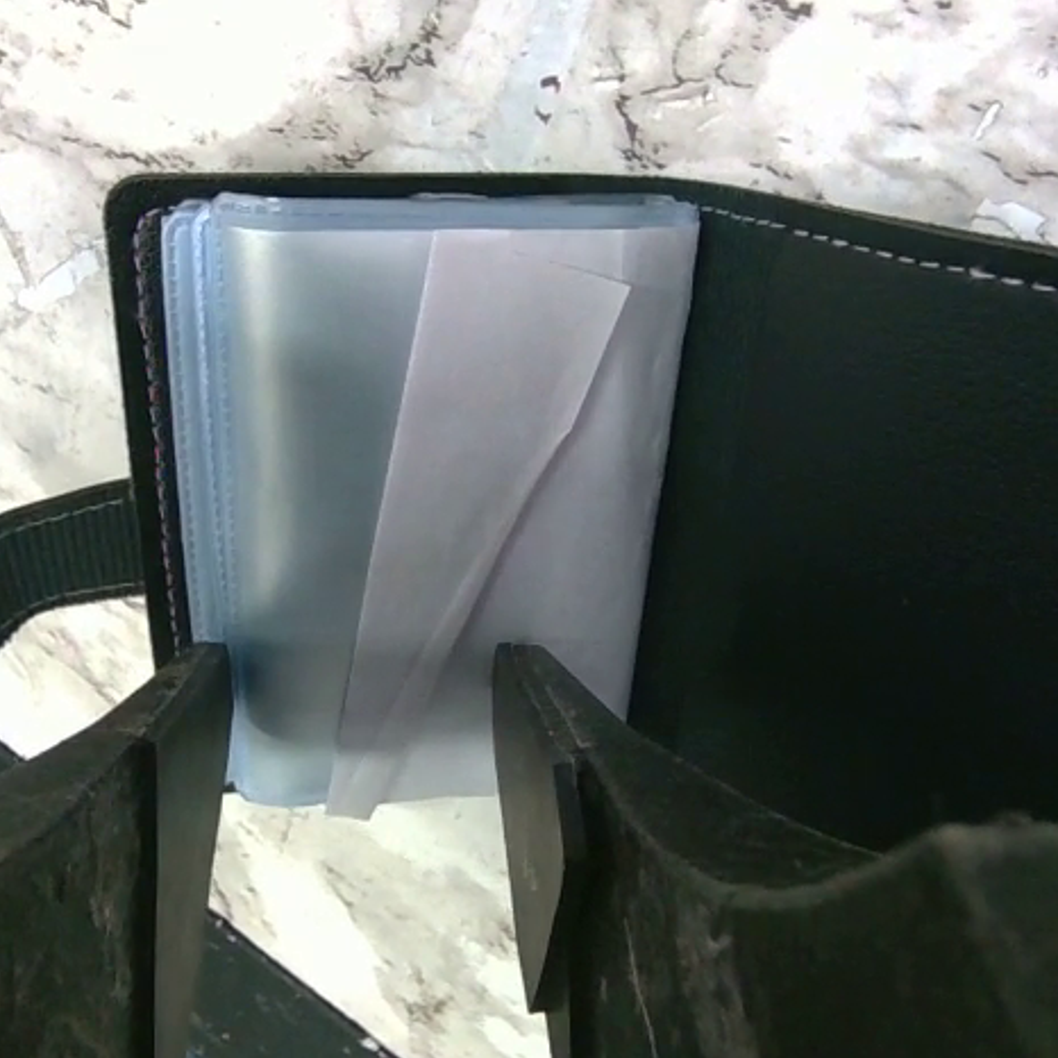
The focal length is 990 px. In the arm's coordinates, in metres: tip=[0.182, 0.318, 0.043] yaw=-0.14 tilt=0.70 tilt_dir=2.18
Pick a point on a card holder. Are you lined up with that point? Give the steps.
Card holder: at (1015, 455)
Going straight down, the gripper lands at: (366, 663)
Offset right in the image ~ 0.078 m
Offset up in the image ~ 0.042 m
Image right, in the arm's axes = (cos(yaw), sin(yaw)) = (cos(-0.14), sin(-0.14)) = (0.990, -0.140)
Image up, in the arm's axes = (-sin(yaw), cos(yaw)) = (0.140, 0.990)
Move = offset right * image right + offset up * image up = 0.078 * (0.990, -0.140) + 0.042 * (0.140, 0.990) = (0.083, 0.031) m
Target = tip + move = (0.182, 0.318) + (0.083, 0.031) = (0.265, 0.349) m
Distance to move = sqrt(0.083**2 + 0.031**2) = 0.089 m
Lined up (within 0.02 m)? 0.089 >= 0.02, so no
